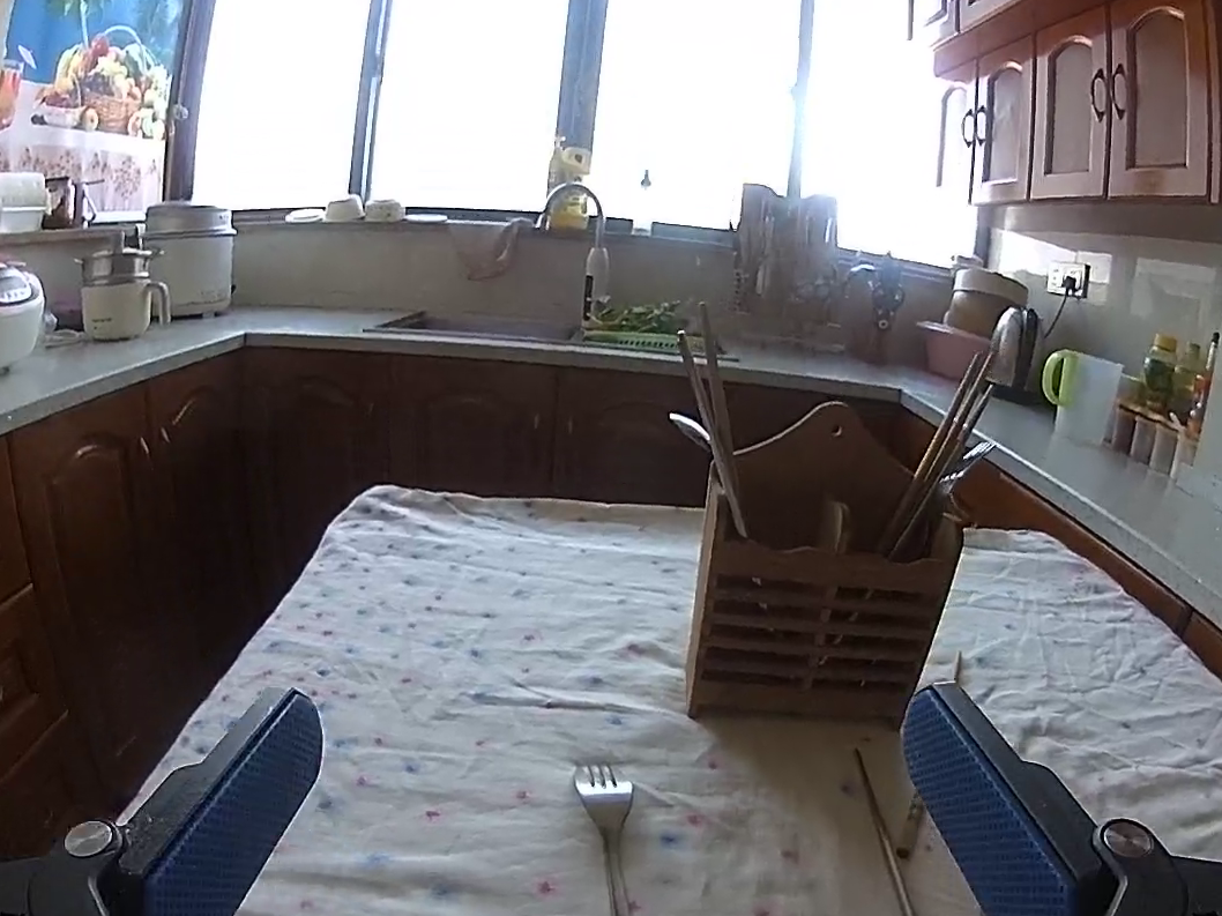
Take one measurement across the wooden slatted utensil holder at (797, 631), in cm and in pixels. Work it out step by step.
True size ≈ 18.9 cm
Edge pixels: (810, 715), (847, 406)
Size in the image = sqrt((847 - 810)^2 + (715 - 406)^2) = 311 px
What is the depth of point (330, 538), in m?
0.597
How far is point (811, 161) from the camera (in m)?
1.936
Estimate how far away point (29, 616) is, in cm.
78.7
